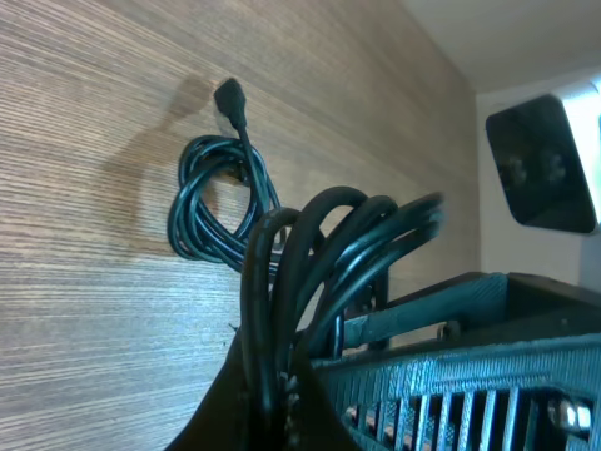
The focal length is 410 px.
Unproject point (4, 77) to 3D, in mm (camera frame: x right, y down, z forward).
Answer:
(-150, -75, 193)

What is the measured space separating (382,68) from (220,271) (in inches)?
14.40

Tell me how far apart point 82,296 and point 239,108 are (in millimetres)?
177

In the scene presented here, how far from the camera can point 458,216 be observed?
726 millimetres

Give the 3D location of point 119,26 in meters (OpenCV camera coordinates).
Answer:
(-0.113, -0.124, 0.245)

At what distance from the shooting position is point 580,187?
0.392ft

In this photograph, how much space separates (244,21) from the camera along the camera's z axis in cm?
33.4

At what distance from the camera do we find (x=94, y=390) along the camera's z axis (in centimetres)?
22.0

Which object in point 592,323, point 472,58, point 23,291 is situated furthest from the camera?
point 472,58

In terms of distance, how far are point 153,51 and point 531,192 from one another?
0.238 m

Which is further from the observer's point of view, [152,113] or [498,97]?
[498,97]

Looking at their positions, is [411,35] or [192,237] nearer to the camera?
[192,237]

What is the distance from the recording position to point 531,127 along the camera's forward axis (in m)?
0.131

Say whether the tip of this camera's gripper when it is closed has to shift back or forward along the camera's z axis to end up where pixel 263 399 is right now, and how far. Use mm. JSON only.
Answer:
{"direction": "back", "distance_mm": 19}

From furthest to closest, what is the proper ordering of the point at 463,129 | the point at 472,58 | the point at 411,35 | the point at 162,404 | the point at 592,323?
1. the point at 463,129
2. the point at 472,58
3. the point at 411,35
4. the point at 162,404
5. the point at 592,323

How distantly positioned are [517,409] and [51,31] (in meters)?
0.266

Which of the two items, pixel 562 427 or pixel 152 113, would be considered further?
pixel 152 113

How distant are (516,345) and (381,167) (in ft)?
1.397

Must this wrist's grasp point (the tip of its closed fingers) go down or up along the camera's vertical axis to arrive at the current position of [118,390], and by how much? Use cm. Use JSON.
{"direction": "down", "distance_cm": 6.3}

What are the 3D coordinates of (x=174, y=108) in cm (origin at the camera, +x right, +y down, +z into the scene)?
(-8.7, -8.1, 27.4)

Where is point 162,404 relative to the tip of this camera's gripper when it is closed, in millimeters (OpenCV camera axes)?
(-81, 81, 158)

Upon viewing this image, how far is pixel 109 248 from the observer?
232mm

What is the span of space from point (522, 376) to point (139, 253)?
21.4 cm

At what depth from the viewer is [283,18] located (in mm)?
375

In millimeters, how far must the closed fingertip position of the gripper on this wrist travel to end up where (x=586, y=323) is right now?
74

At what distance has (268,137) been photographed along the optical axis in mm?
348

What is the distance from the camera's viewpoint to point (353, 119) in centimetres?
46.3
